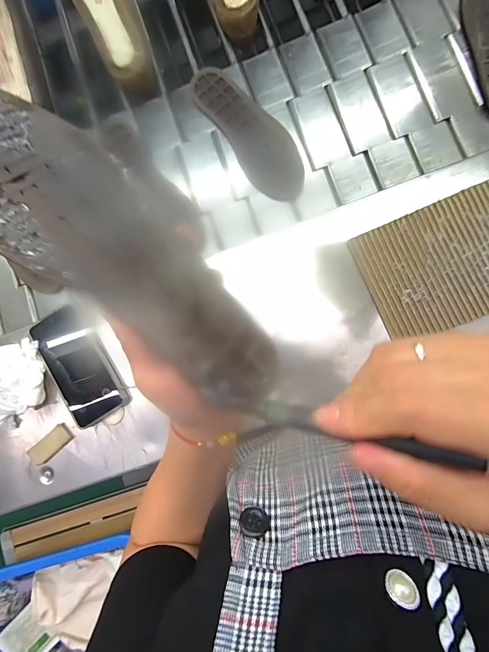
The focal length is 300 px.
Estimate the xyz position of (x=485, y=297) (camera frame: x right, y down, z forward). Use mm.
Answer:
(305, -36, 379)

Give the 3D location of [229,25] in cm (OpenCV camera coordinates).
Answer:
(-2.4, -47.6, 47.4)

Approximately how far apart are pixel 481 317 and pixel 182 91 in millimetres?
571

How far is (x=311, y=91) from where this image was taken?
0.474 m

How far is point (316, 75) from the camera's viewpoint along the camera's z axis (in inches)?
18.72

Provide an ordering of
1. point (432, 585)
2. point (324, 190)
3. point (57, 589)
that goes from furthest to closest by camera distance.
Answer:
point (57, 589) → point (324, 190) → point (432, 585)

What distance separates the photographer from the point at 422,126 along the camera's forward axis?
450mm

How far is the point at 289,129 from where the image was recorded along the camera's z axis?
470 millimetres

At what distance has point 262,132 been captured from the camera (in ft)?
1.524

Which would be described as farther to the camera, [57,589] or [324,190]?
[57,589]

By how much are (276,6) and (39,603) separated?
1.342m

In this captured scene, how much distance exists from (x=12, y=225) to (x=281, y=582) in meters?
0.234

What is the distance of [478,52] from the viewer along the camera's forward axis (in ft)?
1.446

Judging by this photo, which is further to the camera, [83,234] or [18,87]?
[18,87]

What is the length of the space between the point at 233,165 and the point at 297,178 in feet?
0.352

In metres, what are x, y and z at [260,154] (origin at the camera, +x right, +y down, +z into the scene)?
(0.025, -0.269, 0.468)

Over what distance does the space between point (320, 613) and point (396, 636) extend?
0.036 metres

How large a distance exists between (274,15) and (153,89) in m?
0.518

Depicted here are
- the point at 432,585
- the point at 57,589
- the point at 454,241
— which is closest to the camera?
the point at 432,585

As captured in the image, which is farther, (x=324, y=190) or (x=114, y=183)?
(x=324, y=190)

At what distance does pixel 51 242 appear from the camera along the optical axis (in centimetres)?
15.4

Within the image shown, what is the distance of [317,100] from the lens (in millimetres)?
471

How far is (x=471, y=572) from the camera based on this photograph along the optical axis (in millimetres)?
153
